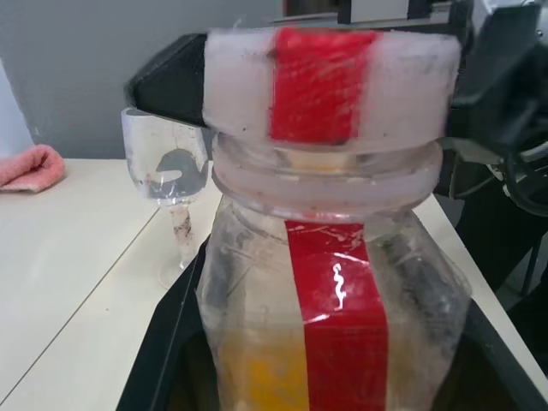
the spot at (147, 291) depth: 33.1 cm.
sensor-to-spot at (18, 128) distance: 68.6 cm.
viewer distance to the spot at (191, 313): 6.3 cm.
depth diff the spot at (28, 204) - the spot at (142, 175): 22.6 cm.
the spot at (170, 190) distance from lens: 28.8 cm.
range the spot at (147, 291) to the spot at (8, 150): 56.5 cm.
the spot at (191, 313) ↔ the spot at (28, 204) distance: 56.6 cm.
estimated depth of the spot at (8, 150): 66.7 cm.
